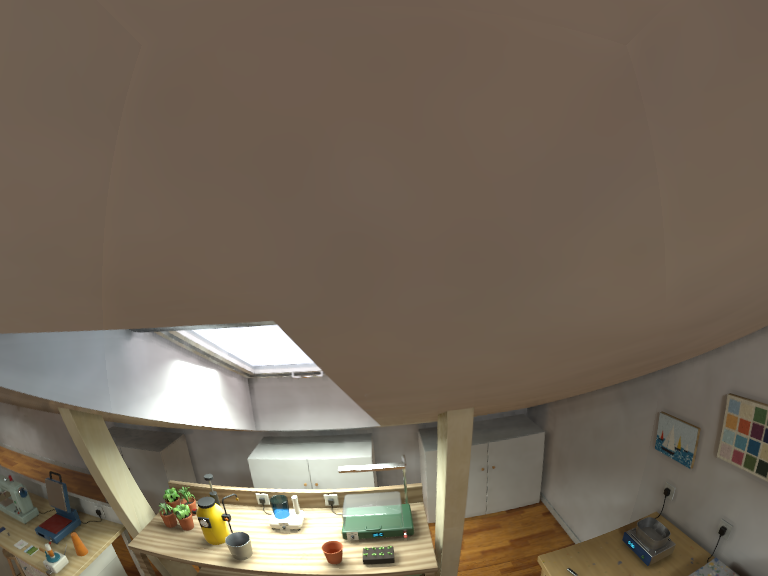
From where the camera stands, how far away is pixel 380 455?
3317 mm

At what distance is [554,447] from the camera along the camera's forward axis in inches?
106.41

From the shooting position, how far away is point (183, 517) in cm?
160.8

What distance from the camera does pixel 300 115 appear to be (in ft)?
0.214

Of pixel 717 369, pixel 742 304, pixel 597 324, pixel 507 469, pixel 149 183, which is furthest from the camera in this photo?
pixel 507 469

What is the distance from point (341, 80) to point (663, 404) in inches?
82.96

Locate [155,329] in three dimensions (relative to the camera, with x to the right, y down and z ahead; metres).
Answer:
(-1.007, 0.183, 1.355)

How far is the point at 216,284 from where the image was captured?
0.133m

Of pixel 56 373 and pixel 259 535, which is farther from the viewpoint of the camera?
pixel 259 535

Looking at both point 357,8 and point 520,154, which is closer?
point 357,8

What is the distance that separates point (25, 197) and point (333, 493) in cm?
234.1

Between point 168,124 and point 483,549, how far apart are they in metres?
3.251

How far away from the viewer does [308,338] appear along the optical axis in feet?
0.696

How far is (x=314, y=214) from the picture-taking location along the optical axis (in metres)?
0.098

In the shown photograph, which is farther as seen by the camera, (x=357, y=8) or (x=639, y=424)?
(x=639, y=424)

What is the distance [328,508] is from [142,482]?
2325 mm

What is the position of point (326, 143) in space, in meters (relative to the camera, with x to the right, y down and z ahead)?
(-0.013, -0.032, 0.073)

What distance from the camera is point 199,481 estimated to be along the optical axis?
3.272 meters

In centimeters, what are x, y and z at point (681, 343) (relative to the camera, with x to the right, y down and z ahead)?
(58.5, 10.9, 53.0)

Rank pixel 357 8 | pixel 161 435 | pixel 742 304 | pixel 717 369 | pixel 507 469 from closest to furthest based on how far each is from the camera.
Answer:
pixel 357 8 → pixel 742 304 → pixel 717 369 → pixel 507 469 → pixel 161 435

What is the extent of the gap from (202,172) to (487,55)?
0.223 ft

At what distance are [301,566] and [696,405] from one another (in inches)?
82.55

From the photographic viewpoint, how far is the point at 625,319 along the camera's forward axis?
0.840 feet
